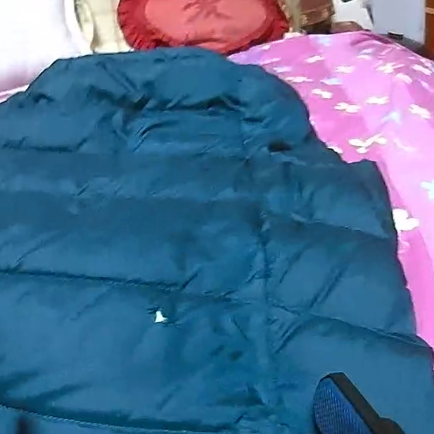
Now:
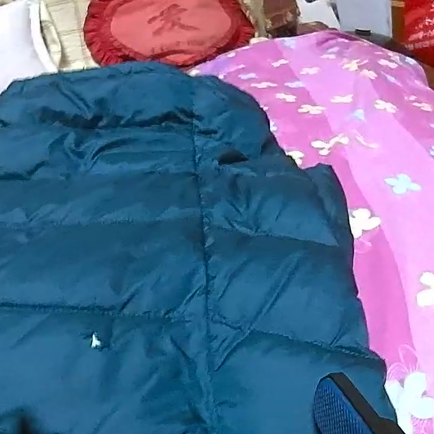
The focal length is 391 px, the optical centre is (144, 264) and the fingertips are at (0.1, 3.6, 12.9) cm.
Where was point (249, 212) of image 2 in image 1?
[302, 200]
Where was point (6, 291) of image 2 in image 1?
[61, 261]
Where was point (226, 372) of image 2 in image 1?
[286, 355]
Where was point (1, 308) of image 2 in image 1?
[57, 278]
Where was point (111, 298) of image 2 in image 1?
[174, 274]
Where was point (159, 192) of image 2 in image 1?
[213, 173]
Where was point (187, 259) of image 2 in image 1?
[246, 241]
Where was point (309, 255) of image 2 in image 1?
[363, 245]
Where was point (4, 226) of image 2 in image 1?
[54, 196]
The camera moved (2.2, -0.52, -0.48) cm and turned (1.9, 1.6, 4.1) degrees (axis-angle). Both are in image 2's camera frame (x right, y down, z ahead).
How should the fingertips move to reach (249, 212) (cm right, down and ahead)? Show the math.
In image 1: (302, 200)
Lens distortion: too large to triangulate
Depth by eye ≈ 19.7 cm
Right of the camera ≈ 5.5 cm
Down from the camera ≈ -2.7 cm
From the fingertips = (right, down, depth) - fingertips = (5.5, -2.7, 19.7) - (0.1, 3.6, 12.9) = (5.4, -6.3, 6.8) cm
Would the fingertips close on that exact spot? no
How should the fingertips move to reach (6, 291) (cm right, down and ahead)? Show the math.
In image 1: (61, 261)
Lens distortion: too large to triangulate
Depth by eye ≈ 16.6 cm
Right of the camera ≈ -6.2 cm
Down from the camera ≈ 1.2 cm
From the fingertips = (right, down, depth) - fingertips = (-6.2, 1.2, 16.6) - (0.1, 3.6, 12.9) = (-6.3, -2.4, 3.7) cm
Would the fingertips close on that exact spot? no
